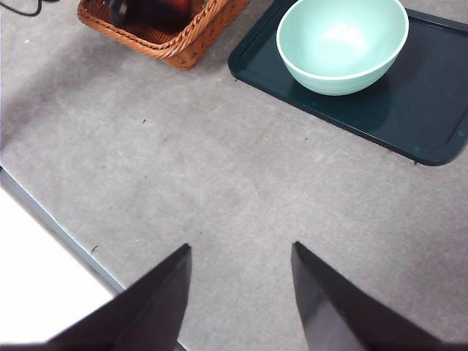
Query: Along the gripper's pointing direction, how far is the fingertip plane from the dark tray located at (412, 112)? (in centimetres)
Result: Approximately 21.7 centimetres.
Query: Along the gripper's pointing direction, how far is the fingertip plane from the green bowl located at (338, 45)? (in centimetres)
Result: Approximately 29.4 centimetres.
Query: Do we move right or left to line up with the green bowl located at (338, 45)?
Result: Pretty sure it's right.
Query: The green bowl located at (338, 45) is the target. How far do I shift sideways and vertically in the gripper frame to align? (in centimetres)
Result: Move 11.1 centimetres right and 7.3 centimetres up.
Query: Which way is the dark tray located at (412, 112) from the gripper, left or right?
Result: My answer: right.
